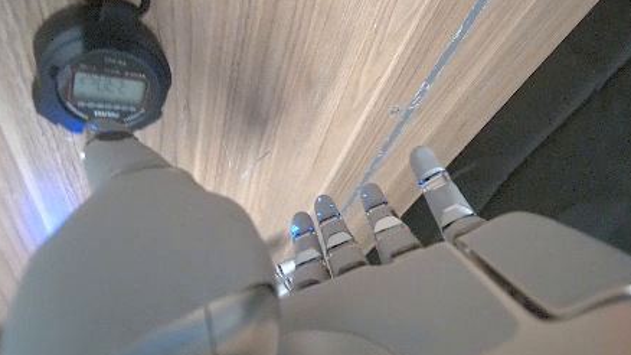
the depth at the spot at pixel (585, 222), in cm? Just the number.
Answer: 47.9
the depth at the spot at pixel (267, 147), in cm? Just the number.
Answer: 29.7
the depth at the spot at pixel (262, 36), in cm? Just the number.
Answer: 21.1
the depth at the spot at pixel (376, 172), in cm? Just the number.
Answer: 47.3
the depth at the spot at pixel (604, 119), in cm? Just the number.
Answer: 44.3
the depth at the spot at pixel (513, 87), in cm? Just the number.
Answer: 51.0
